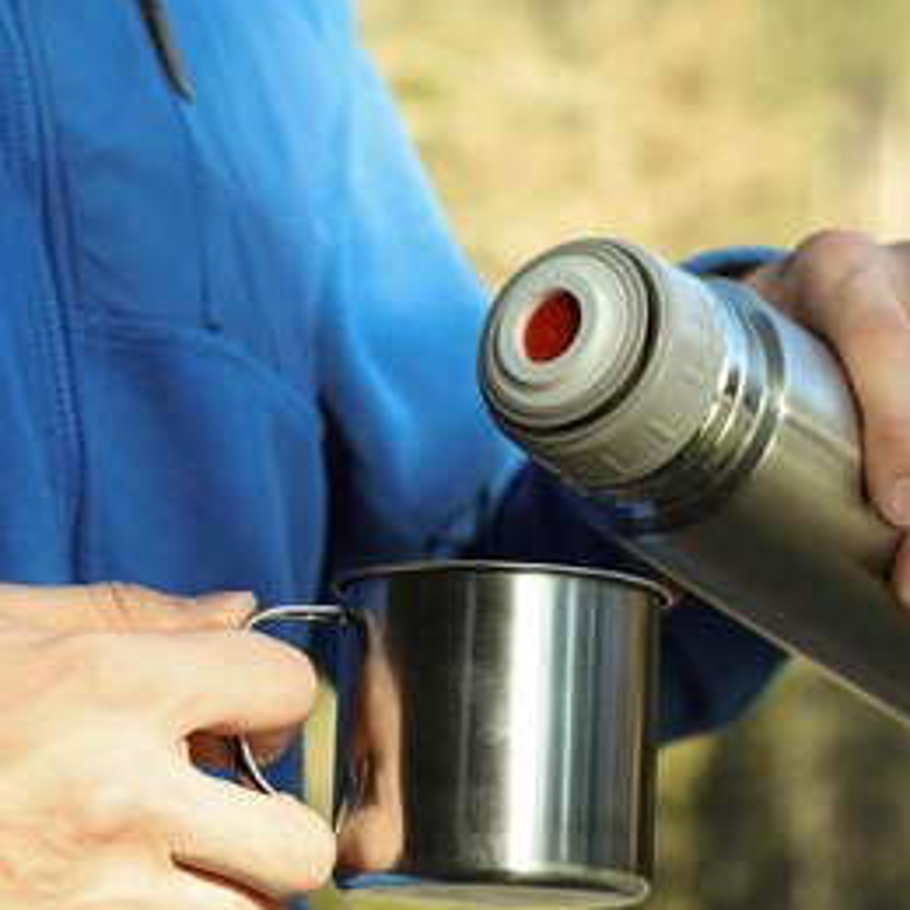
Input: Which one is less deep in the scene, the stainless steel thermos or the spot at pixel (155, 740)? Use a full sentence.
Output: From the camera's viewpoint, the closer of the stainless steel thermos and the spot at pixel (155, 740) is the spot at pixel (155, 740).
Input: Which one is less deep in the scene, the spot at pixel (106, 866) or the spot at pixel (131, 411)? Use a full sentence.
Output: From the camera's viewpoint, the closer of the spot at pixel (106, 866) and the spot at pixel (131, 411) is the spot at pixel (106, 866).
Input: Which one is less deep in the scene, the spot at pixel (708, 638) or the thermos lid? Use a full sentence.
Output: From the camera's viewpoint, the closer of the spot at pixel (708, 638) and the thermos lid is the thermos lid.
Input: Tell me the distance between the stainless steel thermos seen at (789, 505) and the thermos lid seen at (603, 362). Measure in m. Use a full sentence.
Output: The segment joining the stainless steel thermos seen at (789, 505) and the thermos lid seen at (603, 362) has a length of 0.105 meters.
Input: Distance between the spot at pixel (106, 866) and the spot at pixel (131, 411) please
Measure in m. Use a full sentence.
Output: The 3D distance between the spot at pixel (106, 866) and the spot at pixel (131, 411) comes to 0.238 meters.
